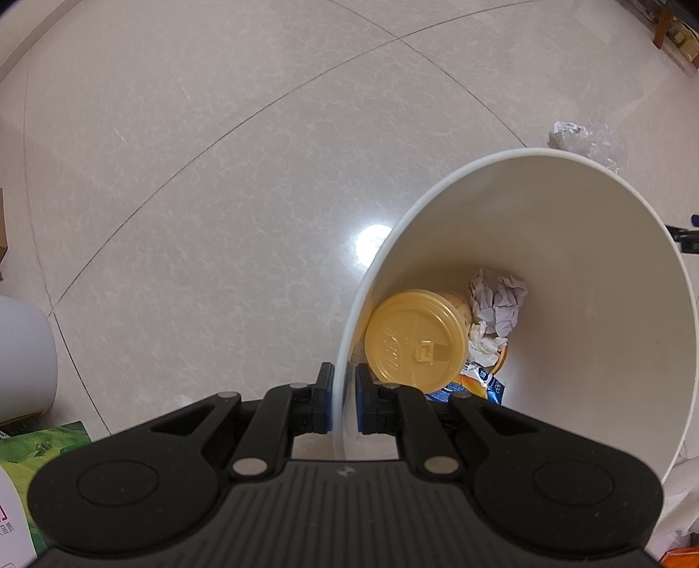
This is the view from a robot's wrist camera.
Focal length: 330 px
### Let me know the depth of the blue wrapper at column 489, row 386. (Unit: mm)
298 millimetres

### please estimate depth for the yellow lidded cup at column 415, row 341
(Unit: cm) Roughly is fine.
23 centimetres

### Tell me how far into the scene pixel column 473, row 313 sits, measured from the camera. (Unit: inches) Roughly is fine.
12 inches

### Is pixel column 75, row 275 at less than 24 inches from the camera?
Yep

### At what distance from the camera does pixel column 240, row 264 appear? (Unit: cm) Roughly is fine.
39 centimetres

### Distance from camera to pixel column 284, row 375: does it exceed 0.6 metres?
Nope

